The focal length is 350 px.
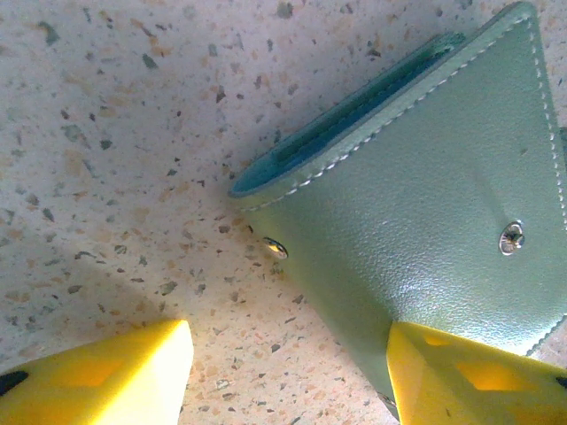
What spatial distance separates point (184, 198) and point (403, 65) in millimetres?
63

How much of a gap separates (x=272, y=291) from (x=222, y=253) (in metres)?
0.020

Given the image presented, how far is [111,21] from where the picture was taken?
0.065 m

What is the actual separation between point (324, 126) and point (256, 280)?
45 millimetres

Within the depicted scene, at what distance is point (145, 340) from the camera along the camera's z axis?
7.7cm

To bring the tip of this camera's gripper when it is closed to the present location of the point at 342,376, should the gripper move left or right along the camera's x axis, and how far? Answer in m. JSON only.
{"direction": "right", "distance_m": 0.019}

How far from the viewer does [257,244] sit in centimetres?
9.1

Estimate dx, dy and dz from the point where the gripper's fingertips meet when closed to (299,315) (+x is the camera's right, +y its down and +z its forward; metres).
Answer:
(0.004, -0.003, 0.012)

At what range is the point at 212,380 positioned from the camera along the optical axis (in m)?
0.102

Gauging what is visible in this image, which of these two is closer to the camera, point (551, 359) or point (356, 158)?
point (356, 158)

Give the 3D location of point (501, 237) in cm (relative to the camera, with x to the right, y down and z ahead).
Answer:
(5.9, 0.7, 9.2)

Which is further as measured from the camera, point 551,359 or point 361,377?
point 551,359

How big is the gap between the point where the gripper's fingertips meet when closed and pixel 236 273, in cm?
2.3

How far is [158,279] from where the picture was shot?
0.085 meters

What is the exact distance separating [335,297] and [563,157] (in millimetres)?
72

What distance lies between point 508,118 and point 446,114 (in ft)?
0.061

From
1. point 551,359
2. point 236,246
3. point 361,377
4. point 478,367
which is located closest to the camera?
point 478,367

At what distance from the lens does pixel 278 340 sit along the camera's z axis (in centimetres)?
10.5

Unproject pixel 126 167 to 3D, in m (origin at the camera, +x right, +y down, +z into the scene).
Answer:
(-0.034, -0.010, 0.074)

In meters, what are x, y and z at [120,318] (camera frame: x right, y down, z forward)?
(-0.041, 0.026, 0.085)

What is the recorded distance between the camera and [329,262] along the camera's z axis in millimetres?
77

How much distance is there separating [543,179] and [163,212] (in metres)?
0.098

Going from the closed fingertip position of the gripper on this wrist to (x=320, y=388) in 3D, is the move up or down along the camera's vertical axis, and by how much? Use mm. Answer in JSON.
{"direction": "down", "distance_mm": 27}

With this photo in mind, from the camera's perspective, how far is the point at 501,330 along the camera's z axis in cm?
10.5

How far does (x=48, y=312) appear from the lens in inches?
3.10

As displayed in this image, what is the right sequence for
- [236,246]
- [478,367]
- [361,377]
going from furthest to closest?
[361,377], [236,246], [478,367]

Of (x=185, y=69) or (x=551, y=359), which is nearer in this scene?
(x=185, y=69)
